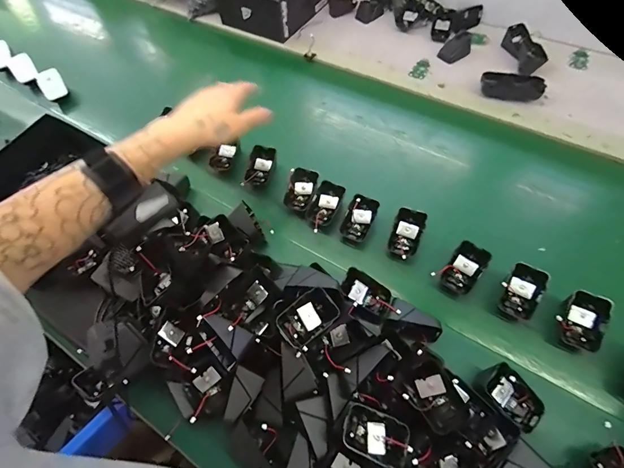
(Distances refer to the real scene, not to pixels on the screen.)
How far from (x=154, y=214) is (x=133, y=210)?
0.021 metres

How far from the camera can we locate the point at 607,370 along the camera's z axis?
403 mm

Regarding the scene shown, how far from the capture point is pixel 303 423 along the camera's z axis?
1.193ft

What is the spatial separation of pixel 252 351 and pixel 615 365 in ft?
1.455

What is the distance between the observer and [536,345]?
43.2 cm

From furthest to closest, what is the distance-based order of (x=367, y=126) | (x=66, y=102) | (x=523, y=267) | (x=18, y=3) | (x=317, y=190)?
1. (x=18, y=3)
2. (x=66, y=102)
3. (x=367, y=126)
4. (x=317, y=190)
5. (x=523, y=267)

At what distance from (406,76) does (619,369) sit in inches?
23.54

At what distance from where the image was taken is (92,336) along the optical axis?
1.354ft

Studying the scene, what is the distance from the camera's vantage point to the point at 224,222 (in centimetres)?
47.5

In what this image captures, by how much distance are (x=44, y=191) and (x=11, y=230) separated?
0.042 metres

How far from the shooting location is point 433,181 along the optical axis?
0.566m

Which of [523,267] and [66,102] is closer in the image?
[523,267]

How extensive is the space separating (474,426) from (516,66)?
2.270ft

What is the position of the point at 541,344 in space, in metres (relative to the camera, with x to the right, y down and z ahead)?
(0.299, 0.144, 0.432)

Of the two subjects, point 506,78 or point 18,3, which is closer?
point 506,78

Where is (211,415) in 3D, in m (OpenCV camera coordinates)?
(-0.117, 0.211, 0.386)

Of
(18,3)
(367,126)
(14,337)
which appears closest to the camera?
(14,337)

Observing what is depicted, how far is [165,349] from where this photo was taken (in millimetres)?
390

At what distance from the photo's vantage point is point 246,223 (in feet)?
1.629

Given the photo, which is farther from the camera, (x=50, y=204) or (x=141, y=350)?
(x=141, y=350)

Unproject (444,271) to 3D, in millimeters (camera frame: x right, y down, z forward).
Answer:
(181, 51, 451)

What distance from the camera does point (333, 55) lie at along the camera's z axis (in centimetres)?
73.8

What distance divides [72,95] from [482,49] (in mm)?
900
